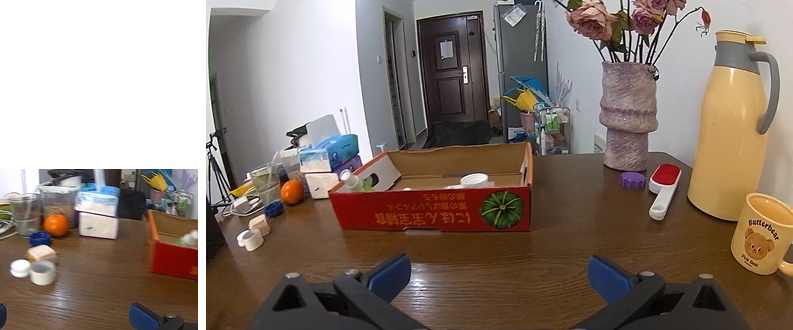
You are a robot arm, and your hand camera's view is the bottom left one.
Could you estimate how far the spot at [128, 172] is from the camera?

449.5 centimeters

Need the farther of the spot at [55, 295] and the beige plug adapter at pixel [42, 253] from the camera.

the beige plug adapter at pixel [42, 253]

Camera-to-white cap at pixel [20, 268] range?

34.2 centimeters

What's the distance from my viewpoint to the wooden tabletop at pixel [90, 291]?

32.8 centimeters

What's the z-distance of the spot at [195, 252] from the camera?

34.8 centimeters

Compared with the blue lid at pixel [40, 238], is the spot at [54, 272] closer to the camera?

yep

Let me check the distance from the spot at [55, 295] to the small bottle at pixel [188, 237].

26.3 centimeters

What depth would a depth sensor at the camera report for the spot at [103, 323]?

26.8 centimeters

